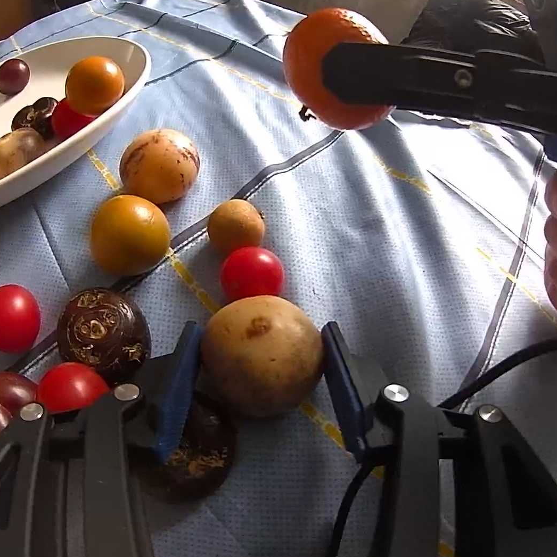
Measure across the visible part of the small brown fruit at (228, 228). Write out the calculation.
Real span ≈ 2.7 cm
Edge pixels: (208, 236), (262, 217)
Span in the image = √((262 − 208)² + (236 − 217)²) = 57 px
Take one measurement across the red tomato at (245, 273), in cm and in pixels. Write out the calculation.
Real span ≈ 2.7 cm
Edge pixels: (220, 277), (283, 268)
Span in the image = √((283 − 220)² + (277 − 268)²) = 64 px
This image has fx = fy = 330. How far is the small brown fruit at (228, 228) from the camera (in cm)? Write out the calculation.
Distance from the camera = focal length × real span ÷ span in the image = 330 × 2.7 ÷ 57 = 15.6 cm
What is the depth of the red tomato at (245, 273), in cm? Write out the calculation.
Distance from the camera = focal length × real span ÷ span in the image = 330 × 2.7 ÷ 64 = 13.9 cm
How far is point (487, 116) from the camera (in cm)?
6.6
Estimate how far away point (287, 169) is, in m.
0.200
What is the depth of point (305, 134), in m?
0.226
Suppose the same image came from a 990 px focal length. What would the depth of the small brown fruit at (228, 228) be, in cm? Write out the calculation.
Distance from the camera = focal length × real span ÷ span in the image = 990 × 2.7 ÷ 57 = 46.9 cm
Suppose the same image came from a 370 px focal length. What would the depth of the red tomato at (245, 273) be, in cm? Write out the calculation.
Distance from the camera = focal length × real span ÷ span in the image = 370 × 2.7 ÷ 64 = 15.6 cm
